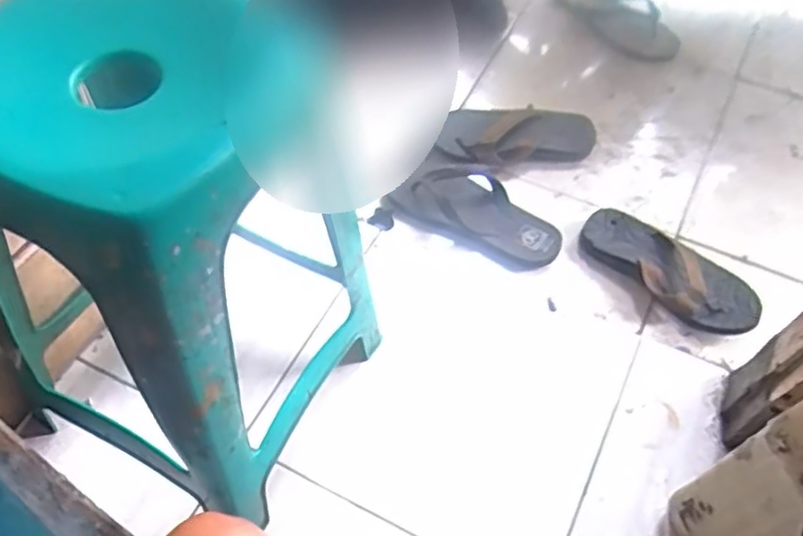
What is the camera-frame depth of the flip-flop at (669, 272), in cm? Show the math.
Edge pixels: (584, 223), (757, 326)
Real size across the view ≈ 28.7 cm
Size in pixels = √((757 − 584)² + (326 − 223)²) = 201 px
Focal length ≈ 660 px
Depth = focal length × real size / size in pixels = 660 × 28.7 / 201 = 94.2 cm
